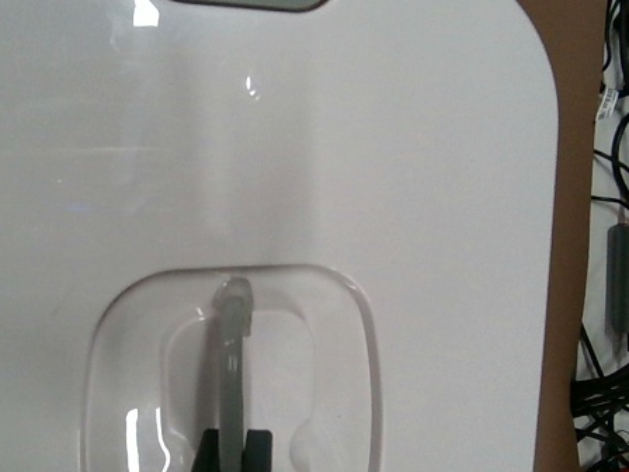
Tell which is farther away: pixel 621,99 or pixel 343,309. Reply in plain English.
Seen from the camera, of pixel 621,99 and pixel 343,309 the further one is pixel 621,99.

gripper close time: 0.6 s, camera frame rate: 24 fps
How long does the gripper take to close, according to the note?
The gripper close time is 0.6 s.

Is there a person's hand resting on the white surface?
No, no hand is visible

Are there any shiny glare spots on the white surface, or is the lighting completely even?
Bright glare spots are visible

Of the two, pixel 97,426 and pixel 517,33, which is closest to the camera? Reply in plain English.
In the comparison between pixel 97,426 and pixel 517,33, the closer to the camera is pixel 97,426.

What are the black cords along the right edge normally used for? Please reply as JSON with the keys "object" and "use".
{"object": "black cables", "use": "carrying electrical power or data between devices"}

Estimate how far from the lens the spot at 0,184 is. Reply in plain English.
The spot at 0,184 has a depth from the camera of 14.6 cm.

